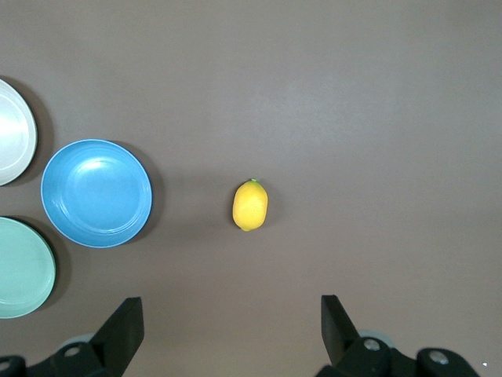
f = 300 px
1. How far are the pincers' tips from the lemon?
352 mm.
